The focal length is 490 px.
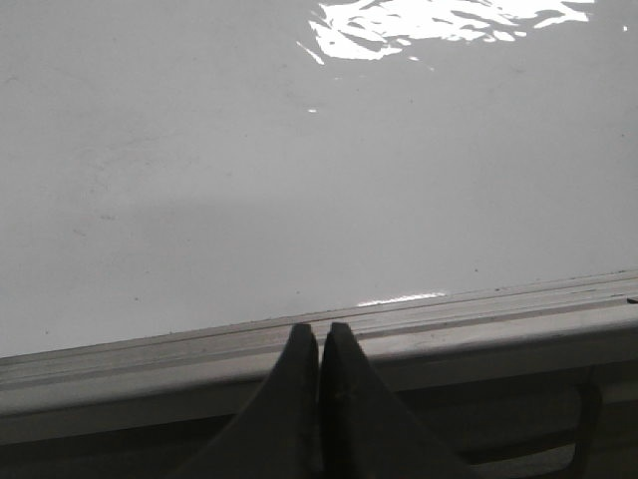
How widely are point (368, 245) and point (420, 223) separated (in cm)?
2.1

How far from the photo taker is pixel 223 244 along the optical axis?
0.191 metres

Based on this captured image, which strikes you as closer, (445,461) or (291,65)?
(445,461)

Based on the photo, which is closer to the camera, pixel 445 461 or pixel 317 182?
pixel 445 461

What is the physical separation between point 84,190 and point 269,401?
153 millimetres

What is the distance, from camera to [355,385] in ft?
0.277

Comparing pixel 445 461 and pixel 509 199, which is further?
pixel 509 199

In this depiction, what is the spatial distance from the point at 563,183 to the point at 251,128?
120 mm

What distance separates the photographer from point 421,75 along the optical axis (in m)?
0.192

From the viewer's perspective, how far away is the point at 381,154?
0.190m

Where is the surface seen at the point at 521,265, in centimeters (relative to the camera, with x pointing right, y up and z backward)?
(7.4, -1.7, -18.1)

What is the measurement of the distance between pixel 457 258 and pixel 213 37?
13.0 cm

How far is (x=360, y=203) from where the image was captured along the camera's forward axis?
189 millimetres

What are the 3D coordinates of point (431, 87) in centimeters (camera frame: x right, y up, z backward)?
(4.3, 5.1, -19.1)

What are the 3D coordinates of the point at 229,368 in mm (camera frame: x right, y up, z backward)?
(-33, -56, -184)

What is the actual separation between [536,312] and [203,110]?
148mm

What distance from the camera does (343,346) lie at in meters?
0.098

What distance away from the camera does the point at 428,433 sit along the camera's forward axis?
0.073m

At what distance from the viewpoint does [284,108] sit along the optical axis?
0.195 m

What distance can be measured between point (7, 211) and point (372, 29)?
0.163 metres

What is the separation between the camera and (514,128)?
187mm
